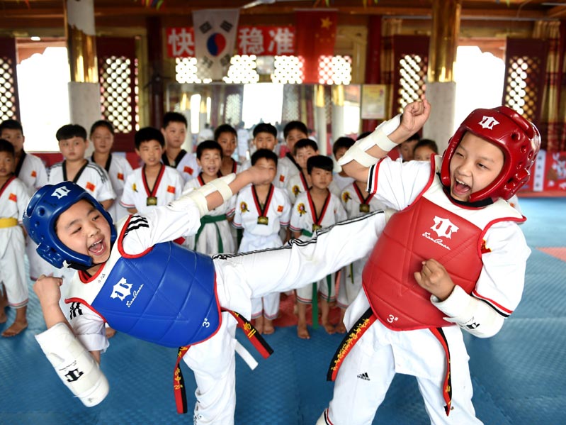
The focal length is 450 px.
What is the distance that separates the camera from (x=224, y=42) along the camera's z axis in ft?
28.7

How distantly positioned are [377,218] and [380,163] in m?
0.33

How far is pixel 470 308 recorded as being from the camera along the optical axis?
1592 mm

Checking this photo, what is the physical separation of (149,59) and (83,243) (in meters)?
8.61

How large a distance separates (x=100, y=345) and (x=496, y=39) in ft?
36.6

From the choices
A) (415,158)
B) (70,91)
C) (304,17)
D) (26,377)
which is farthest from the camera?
(304,17)

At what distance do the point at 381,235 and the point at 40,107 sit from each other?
17592mm

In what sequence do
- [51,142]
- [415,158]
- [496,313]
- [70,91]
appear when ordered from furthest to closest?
1. [51,142]
2. [70,91]
3. [415,158]
4. [496,313]

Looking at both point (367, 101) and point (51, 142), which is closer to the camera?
point (367, 101)

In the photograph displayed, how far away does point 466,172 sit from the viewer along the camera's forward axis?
1577 mm

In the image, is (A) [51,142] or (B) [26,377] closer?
(B) [26,377]

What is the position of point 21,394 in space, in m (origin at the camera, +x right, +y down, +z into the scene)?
(-1.57, 1.10, 2.72)

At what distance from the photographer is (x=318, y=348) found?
333 cm

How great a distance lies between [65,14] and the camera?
697cm

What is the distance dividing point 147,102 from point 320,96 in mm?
3663

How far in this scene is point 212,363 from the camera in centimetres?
198

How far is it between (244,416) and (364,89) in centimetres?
801

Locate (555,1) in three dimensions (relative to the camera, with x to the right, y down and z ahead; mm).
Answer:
(5484, -4242, 9197)

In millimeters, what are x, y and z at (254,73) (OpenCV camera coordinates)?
(-601, -2941, 9605)

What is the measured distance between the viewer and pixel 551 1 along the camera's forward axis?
930 cm

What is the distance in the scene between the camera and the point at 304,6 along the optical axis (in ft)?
29.5

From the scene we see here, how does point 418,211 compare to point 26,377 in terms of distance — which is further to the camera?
point 26,377

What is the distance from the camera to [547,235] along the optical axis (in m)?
6.61
